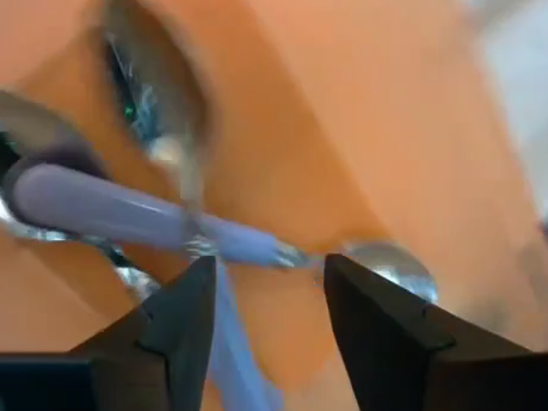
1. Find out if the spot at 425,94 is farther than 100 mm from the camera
yes
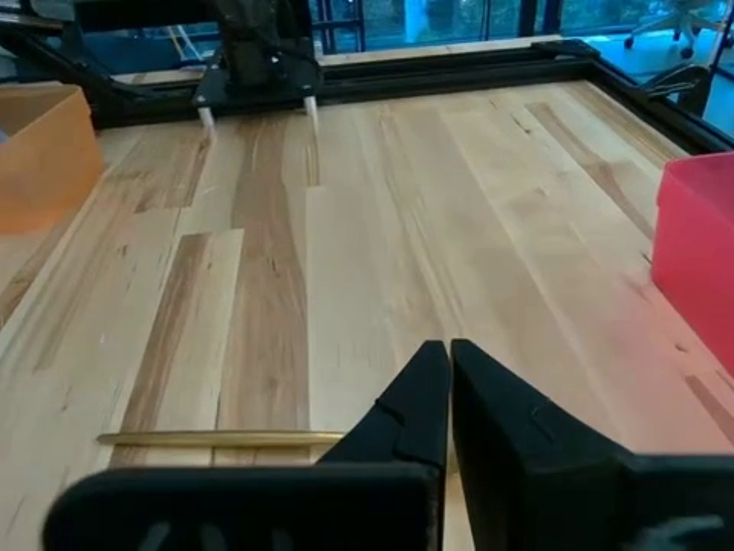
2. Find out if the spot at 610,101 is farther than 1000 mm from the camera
no
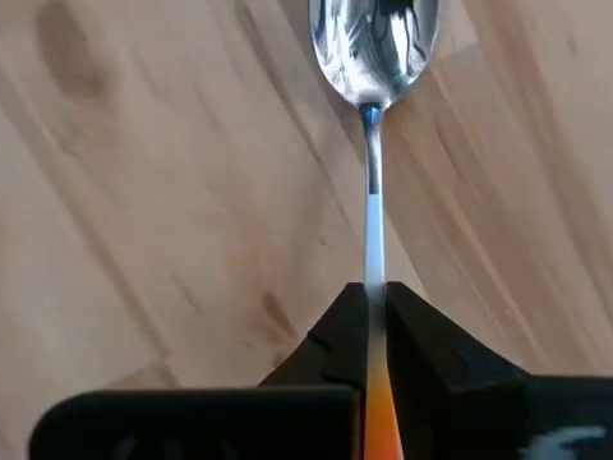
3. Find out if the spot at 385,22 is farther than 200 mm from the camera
no
